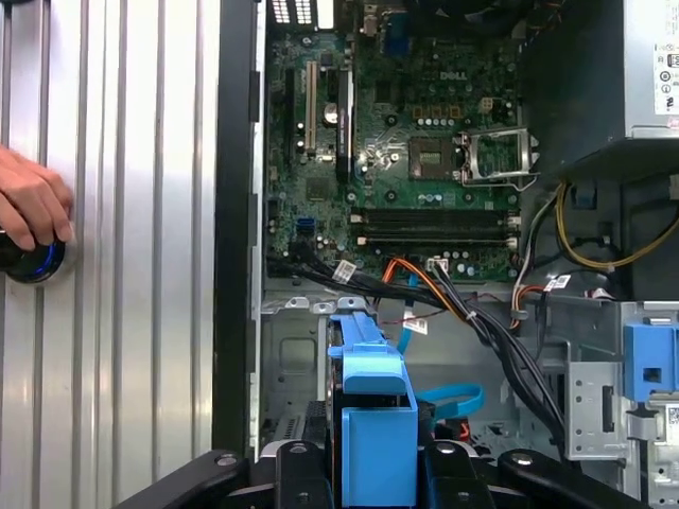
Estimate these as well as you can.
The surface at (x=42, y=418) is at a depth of 417 millimeters.
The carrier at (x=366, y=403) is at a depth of 120 millimeters.
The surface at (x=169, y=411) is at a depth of 420 millimeters.
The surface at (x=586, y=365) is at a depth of 258 millimeters.
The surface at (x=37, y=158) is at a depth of 428 millimeters.
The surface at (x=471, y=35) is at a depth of 366 millimeters.
